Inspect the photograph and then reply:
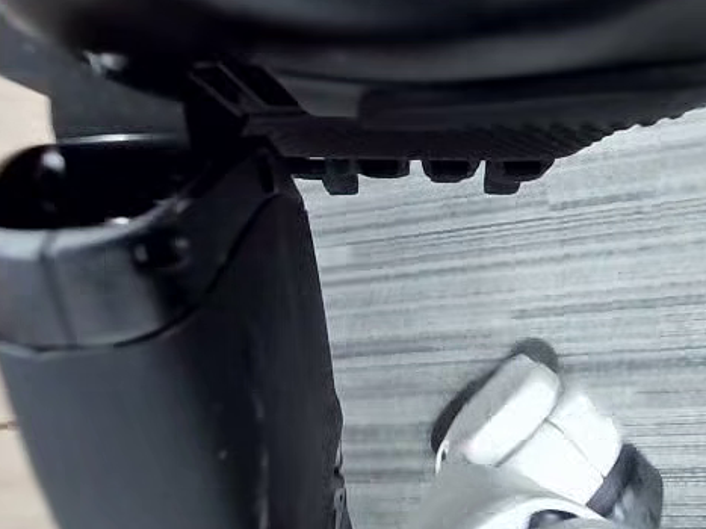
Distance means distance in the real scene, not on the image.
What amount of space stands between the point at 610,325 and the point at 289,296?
567 millimetres

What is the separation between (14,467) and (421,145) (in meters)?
0.616

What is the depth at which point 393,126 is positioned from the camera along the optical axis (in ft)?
0.213

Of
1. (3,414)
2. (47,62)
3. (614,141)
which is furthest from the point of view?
(614,141)

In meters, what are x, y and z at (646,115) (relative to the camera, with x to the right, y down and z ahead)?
(0.040, -0.020, 0.062)

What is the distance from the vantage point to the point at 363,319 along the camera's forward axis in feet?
2.138

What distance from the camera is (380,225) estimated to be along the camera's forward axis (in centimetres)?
67.2

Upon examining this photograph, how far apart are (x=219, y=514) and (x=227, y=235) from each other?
35 millimetres

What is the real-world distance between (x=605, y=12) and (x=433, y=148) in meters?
0.035

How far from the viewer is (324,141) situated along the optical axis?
0.249ft

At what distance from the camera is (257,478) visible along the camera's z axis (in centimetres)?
6.1

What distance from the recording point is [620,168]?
22.28 inches

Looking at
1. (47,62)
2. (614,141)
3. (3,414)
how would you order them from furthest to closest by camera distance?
(614,141), (3,414), (47,62)

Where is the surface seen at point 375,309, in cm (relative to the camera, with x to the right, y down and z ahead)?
(3.2, 6.4, 64.8)

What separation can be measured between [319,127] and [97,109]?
3.0 cm

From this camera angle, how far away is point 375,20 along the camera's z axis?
0.046 m

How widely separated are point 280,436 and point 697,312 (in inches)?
23.53

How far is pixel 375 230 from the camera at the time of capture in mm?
673

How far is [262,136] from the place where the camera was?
6.6 cm

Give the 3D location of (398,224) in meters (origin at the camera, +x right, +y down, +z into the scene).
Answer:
(0.066, -0.058, 0.662)

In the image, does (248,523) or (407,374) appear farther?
(407,374)

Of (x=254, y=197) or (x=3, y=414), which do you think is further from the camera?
(x=3, y=414)

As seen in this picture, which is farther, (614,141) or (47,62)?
(614,141)
